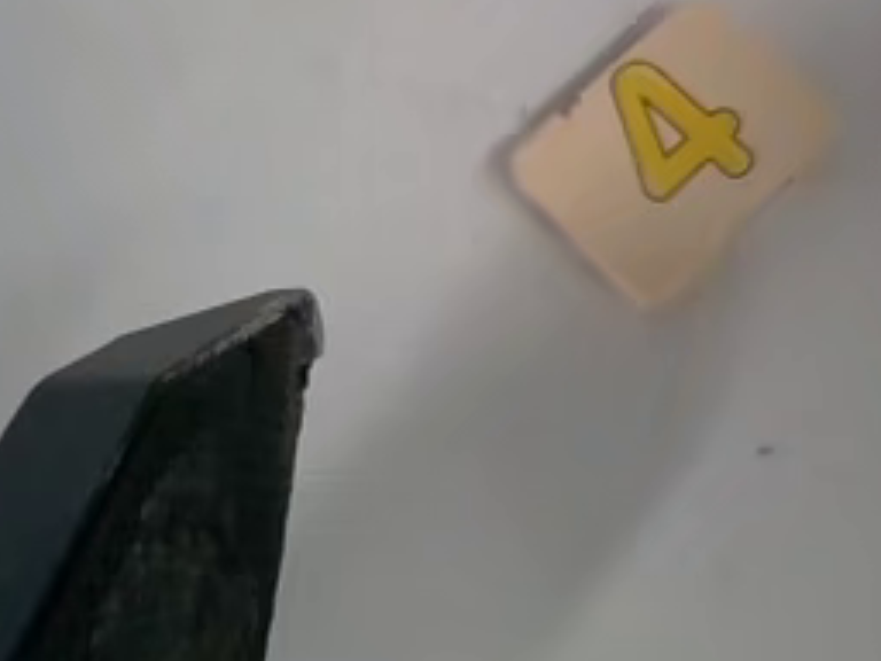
(1) Tell me how wide the tile at (655, 163) is. [centimetres] Number only.
Solution: 3.7
(2) how far away is the tile at (655, 163) from the camera in this shot
[centimetres] Number only.
Solution: 17.2
